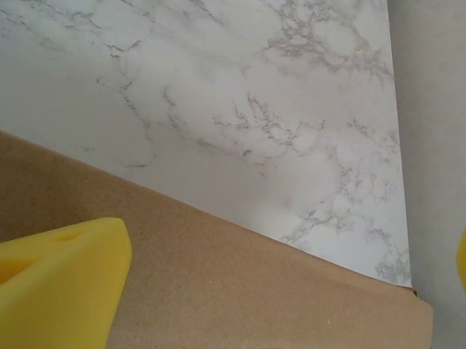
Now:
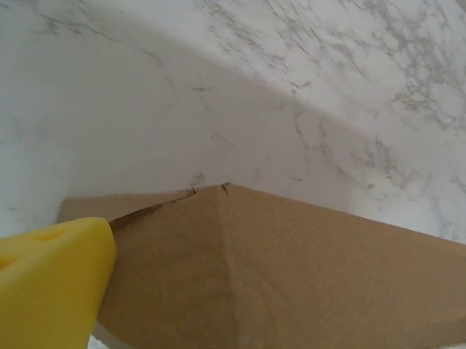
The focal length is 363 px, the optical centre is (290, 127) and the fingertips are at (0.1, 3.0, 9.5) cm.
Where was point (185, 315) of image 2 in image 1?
out of view
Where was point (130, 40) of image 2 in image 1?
out of view
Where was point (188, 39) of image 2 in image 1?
out of view
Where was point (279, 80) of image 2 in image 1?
[88, 45]
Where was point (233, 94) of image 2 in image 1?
[7, 74]
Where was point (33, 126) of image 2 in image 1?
out of view
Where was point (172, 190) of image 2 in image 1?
out of view
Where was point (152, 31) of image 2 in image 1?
out of view
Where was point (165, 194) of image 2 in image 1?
out of view
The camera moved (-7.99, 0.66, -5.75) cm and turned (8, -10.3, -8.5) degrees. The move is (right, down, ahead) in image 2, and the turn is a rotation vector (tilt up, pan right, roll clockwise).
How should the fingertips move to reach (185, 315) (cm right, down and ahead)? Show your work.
Match in image 1: out of view, so can't triangulate
Estimated depth ≈ 10.6 cm
Right of the camera = (x - centre x) · depth / focal length = (185 - 290) · 10.6 / 363 = -3.1 cm
Down from the camera = (y - centre y) · depth / focal length = (315 - 127) · 10.6 / 363 = 5.5 cm
Offset = (right, down, depth) - fingertips = (-3.1, 5.5, 10.6) - (0.1, 3.0, 9.5) = (-3.2, 2.5, 1.1) cm
Between the fingers? no
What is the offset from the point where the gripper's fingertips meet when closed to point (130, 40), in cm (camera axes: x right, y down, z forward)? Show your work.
Match in image 1: out of view, so can't triangulate
Estimated depth ≈ 25.6 cm
Right of the camera = (x - centre x) · depth / focal length = (130 - 290) · 25.6 / 363 = -11.3 cm
Down from the camera = (y - centre y) · depth / focal length = (40 - 127) · 25.6 / 363 = -6.1 cm
Offset = (right, down, depth) - fingertips = (-11.3, -6.1, 25.6) - (0.1, 3.0, 9.5) = (-11.4, -9.1, 16.1) cm
Between the fingers? no
